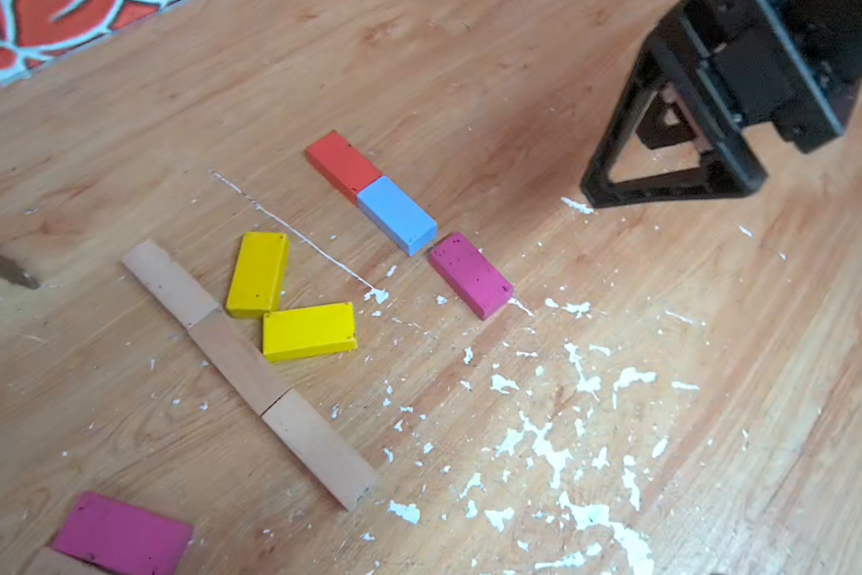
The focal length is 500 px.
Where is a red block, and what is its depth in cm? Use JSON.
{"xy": [341, 163], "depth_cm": 39.6}
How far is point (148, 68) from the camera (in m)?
0.44
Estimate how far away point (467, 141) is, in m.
0.43
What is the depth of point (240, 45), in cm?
46.3
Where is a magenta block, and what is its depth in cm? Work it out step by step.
Position in the image: (118, 536)
Opposite edges: (66, 519), (180, 558)
Span in the image = √((180 − 66)² + (558 − 519)²) = 120 px
True span ≈ 6.5 cm
Distance from the camera = focal length × true span / span in the image = 500 × 6.5 / 120 = 27.1 cm
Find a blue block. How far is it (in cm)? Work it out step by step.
Position in the image: (386, 204)
Opposite edges: (367, 187), (428, 244)
Span in the image = √((428 − 367)² + (244 − 187)²) = 83 px
True span ≈ 6.6 cm
Distance from the camera = focal length × true span / span in the image = 500 × 6.6 / 83 = 39.8 cm
